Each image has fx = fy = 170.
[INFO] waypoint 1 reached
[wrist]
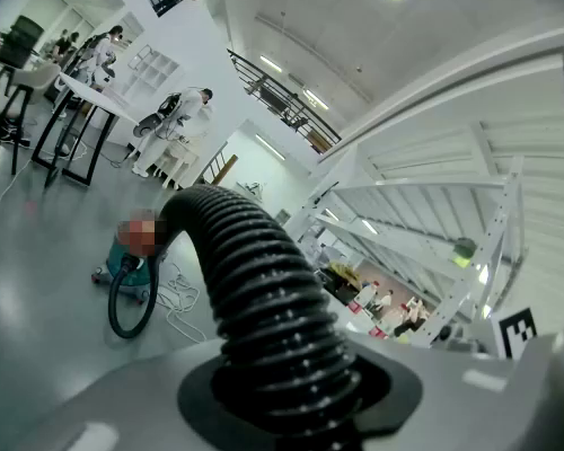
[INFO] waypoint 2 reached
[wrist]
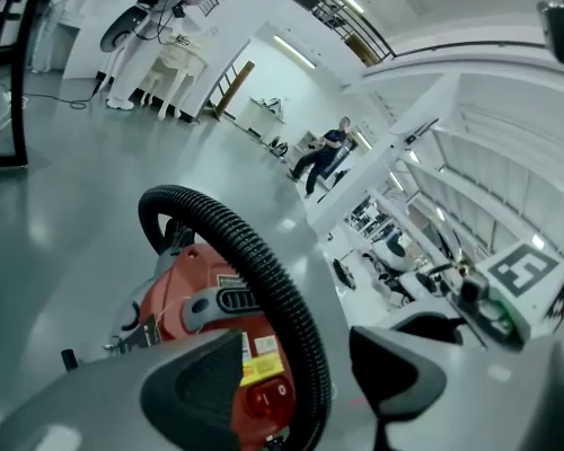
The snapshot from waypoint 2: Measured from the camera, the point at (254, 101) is 3.67 m away.
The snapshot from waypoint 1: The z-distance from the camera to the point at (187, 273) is 1.37 m.
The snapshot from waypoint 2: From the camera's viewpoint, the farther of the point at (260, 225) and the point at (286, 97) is the point at (286, 97).
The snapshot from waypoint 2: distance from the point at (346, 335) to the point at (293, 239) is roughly 0.83 m
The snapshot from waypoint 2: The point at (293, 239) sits 1.42 m from the camera.
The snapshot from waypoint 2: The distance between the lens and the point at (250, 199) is 1.49 m.
